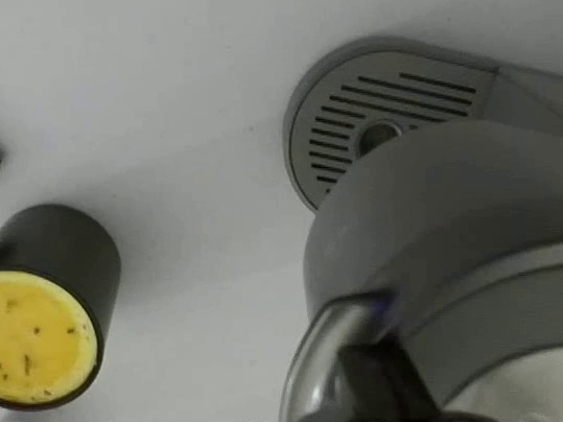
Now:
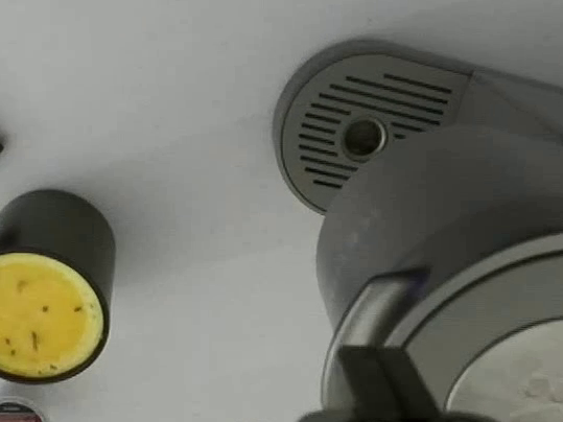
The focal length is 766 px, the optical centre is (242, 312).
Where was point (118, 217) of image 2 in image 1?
[123, 233]
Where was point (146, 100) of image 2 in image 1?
[147, 110]
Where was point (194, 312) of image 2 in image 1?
[206, 333]
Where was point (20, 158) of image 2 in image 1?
[19, 171]
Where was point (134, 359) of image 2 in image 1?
[144, 383]
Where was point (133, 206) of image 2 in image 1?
[137, 221]
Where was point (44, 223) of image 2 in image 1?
[39, 239]
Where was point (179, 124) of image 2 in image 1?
[182, 134]
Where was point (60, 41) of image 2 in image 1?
[54, 49]
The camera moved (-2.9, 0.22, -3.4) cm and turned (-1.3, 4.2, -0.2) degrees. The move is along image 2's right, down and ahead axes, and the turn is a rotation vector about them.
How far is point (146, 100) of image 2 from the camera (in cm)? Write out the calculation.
Match in image 1: (147, 110)
Lens distortion: small
With the camera's turn undone = (147, 110) rotated by (1.3, -4.2, 0.2) degrees = (89, 88)
Parallax in x = 89 − 146 = -57 px
Pixels from centre = 89 − 242 = -153 px
Depth = (focal length × move right − pixels from centre × move ahead) ÷ parallax = (766 × (-2.9) − (-153) × (-3.4)) ÷ (-57) = (-2221.4 − 520.2) ÷ (-57) = -2741.6 ÷ (-57) = 48.1 cm
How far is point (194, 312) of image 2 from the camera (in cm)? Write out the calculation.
Match in image 1: (206, 333)
Lens distortion: small
With the camera's turn undone = (206, 333) rotated by (1.3, -4.2, 0.2) degrees = (149, 315)
Parallax in x = 149 − 194 = -45 px
Pixels from centre = 149 − 242 = -93 px
Depth = (focal length × move right − pixels from centre × move ahead) ÷ parallax = (766 × (-2.9) − (-93) × (-3.4)) ÷ (-45) = (-2221.4 − 316.2) ÷ (-45) = -2537.6 ÷ (-45) = 56.4 cm
